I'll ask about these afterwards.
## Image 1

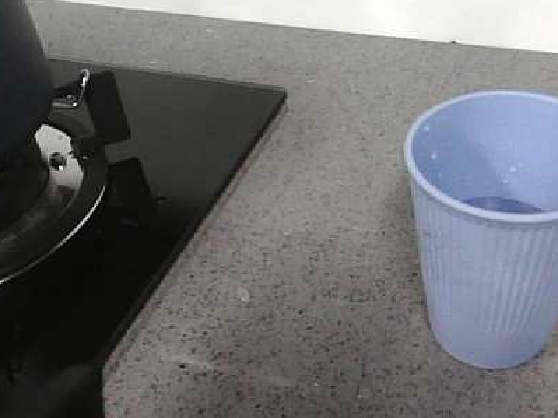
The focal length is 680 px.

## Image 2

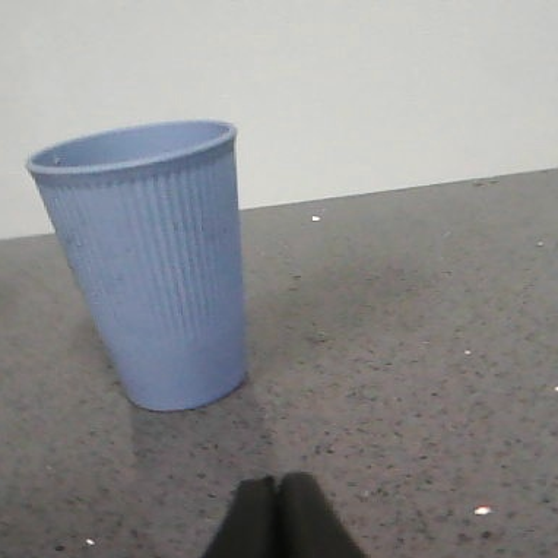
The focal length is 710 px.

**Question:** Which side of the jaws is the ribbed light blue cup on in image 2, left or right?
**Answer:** left

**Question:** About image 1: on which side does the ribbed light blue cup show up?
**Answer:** right

